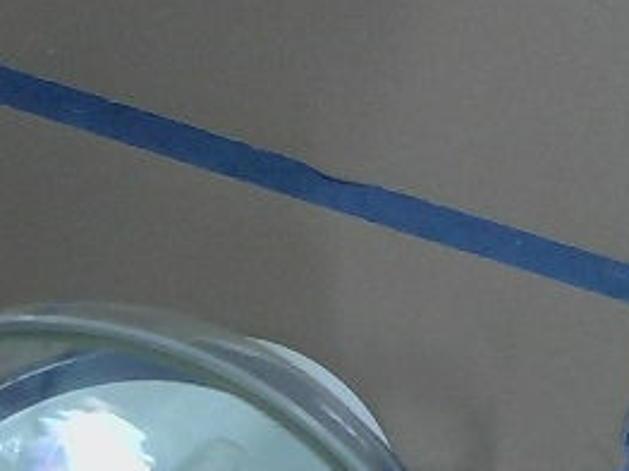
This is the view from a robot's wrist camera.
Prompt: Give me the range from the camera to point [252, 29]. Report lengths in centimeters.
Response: 30.9cm

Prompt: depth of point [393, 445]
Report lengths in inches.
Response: 12.1in

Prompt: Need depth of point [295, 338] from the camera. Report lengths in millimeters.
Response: 308mm

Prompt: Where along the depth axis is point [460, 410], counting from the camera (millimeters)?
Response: 306mm

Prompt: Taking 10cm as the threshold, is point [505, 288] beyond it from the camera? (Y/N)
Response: Y

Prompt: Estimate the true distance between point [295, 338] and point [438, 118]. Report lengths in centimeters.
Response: 7.2cm

